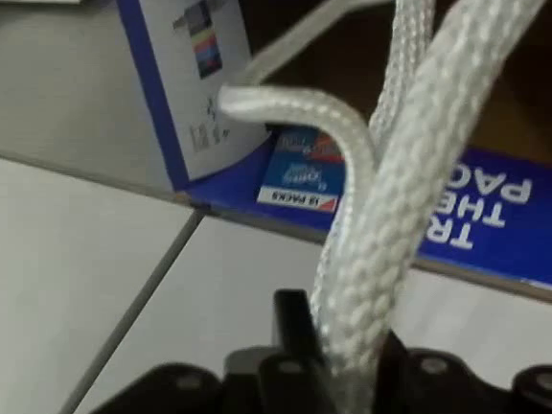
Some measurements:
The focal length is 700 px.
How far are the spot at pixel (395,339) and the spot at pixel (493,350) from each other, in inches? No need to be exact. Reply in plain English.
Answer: Going straight from the spot at pixel (395,339) to the spot at pixel (493,350) covers 8 inches.
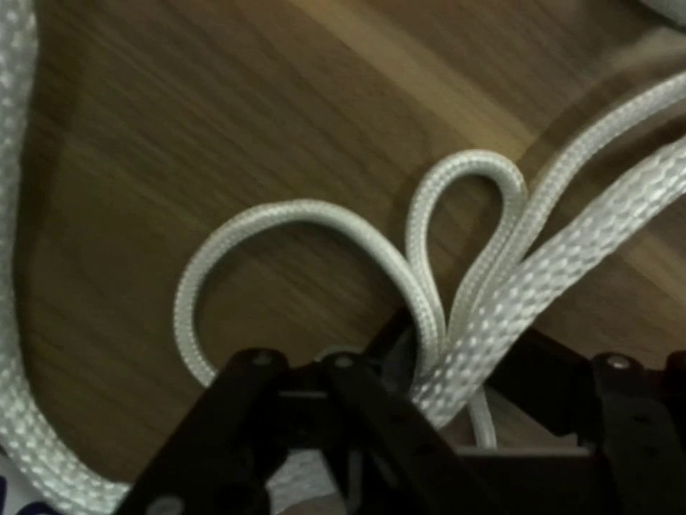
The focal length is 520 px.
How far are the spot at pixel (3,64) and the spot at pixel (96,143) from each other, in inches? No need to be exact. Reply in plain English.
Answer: Going straight from the spot at pixel (3,64) to the spot at pixel (96,143) covers 1 inch.
